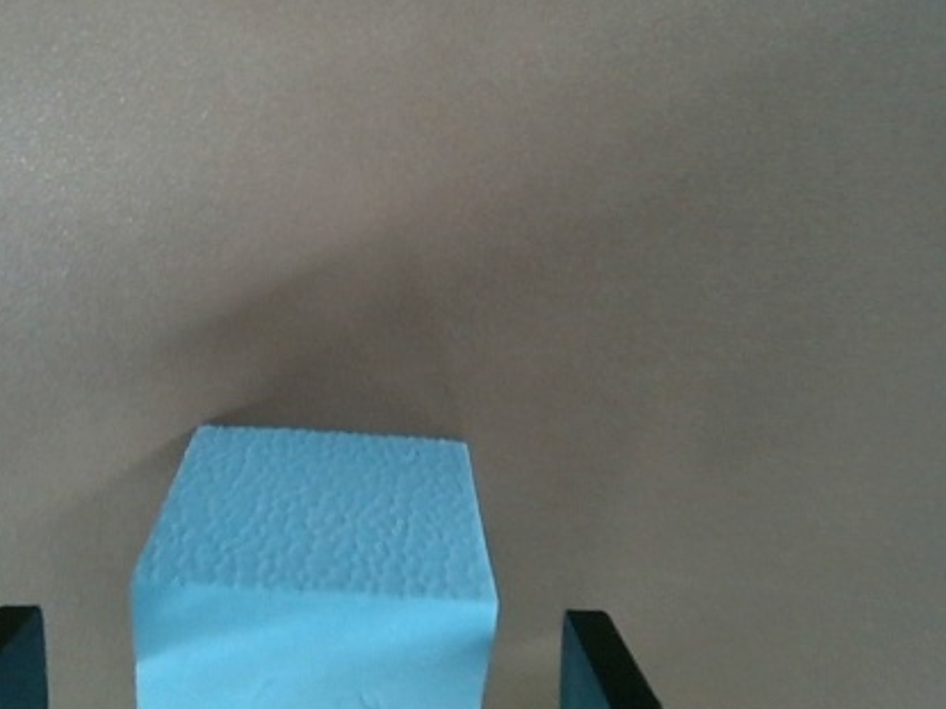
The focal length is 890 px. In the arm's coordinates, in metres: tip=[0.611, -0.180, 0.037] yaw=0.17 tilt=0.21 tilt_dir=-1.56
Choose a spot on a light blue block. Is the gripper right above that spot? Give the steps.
Light blue block: pixel (317, 671)
Spot straight below the gripper: (302, 660)
Error right in the image ≈ 0.004 m
Error up in the image ≈ 0.011 m
Image right, in the arm's axes = (cos(yaw), sin(yaw)) = (cos(0.17), sin(0.17)) = (0.986, 0.169)
Image up, in the arm's axes = (-sin(yaw), cos(yaw)) = (-0.169, 0.986)
Move = error right * image right + error up * image up = 0.004 * (0.986, 0.169) + 0.011 * (-0.169, 0.986) = (0.002, 0.012) m
New position = tip + move = (0.611, -0.180) + (0.002, 0.012) = (0.613, -0.168) m
Distance to move = sqrt(0.002^2 + 0.012^2) = 0.012 m
Lined up (within 0.02 m)? 0.012 < 0.02, so yes
